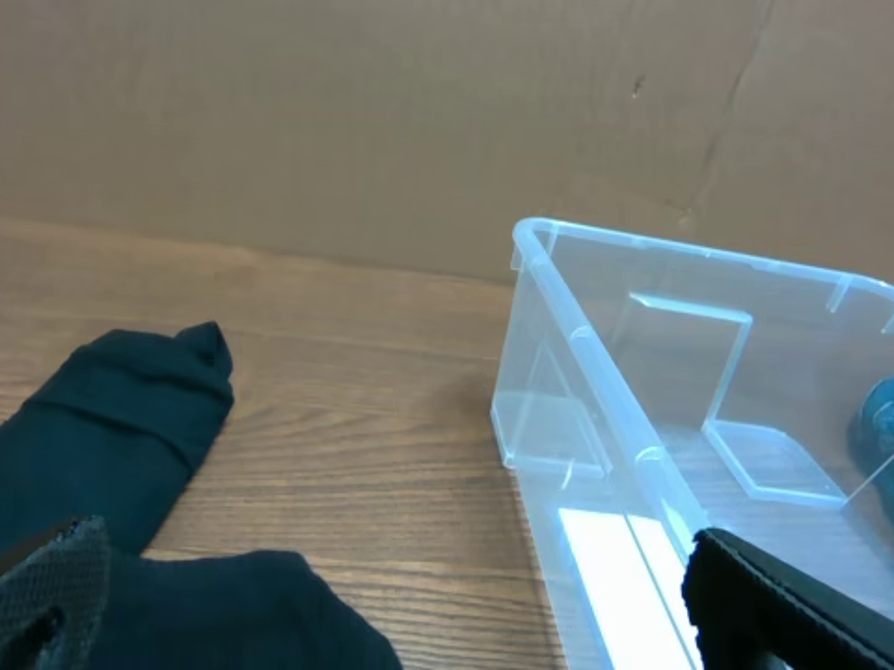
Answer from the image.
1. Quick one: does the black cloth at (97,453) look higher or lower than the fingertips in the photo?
In the photo, the black cloth at (97,453) appears higher than the fingertips.
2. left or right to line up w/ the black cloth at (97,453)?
To bring the tool in line with the black cloth at (97,453), nudge it left.
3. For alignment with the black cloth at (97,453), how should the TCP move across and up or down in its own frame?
The sideways and vertical offset from the gripper's axis to the black cloth at (97,453) is 139 mm left and 101 mm down.
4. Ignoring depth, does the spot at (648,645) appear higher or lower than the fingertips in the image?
In the image, the spot at (648,645) appears lower than the fingertips.
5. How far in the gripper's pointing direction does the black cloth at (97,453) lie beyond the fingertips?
Along the tool axis, the black cloth at (97,453) sits beyond the tool tip by 158 mm.
